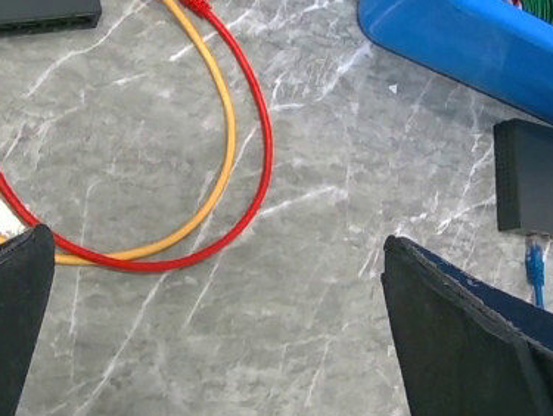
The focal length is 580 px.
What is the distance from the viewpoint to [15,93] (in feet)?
1.153

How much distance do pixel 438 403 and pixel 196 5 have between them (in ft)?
1.193

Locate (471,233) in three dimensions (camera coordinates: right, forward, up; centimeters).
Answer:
(16.6, 50.7, -2.2)

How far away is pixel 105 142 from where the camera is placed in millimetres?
374

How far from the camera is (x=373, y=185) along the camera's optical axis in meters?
0.468

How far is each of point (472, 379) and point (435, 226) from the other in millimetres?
407

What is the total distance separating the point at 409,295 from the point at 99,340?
0.271 m

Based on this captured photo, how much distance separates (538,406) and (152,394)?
32.2 centimetres

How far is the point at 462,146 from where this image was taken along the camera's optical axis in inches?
20.45

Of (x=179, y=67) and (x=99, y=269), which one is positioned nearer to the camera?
(x=99, y=269)

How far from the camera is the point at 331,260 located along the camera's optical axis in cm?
43.9

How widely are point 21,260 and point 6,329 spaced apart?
1.5cm

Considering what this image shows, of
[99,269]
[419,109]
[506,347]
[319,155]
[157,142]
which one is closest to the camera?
[506,347]

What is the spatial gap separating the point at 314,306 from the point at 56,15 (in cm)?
26.5

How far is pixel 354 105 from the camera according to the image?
0.473 meters

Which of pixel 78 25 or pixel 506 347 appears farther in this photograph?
pixel 78 25

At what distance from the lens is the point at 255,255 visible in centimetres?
41.1

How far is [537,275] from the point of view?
524 millimetres

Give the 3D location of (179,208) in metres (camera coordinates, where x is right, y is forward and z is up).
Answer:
(-0.066, 0.390, 0.000)

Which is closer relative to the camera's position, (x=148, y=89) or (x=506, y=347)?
(x=506, y=347)

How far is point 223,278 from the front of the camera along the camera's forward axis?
39.8 centimetres

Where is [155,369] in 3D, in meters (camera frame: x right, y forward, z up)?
(-0.077, 0.367, -0.102)

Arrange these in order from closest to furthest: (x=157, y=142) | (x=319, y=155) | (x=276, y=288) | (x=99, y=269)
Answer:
(x=99, y=269), (x=157, y=142), (x=276, y=288), (x=319, y=155)
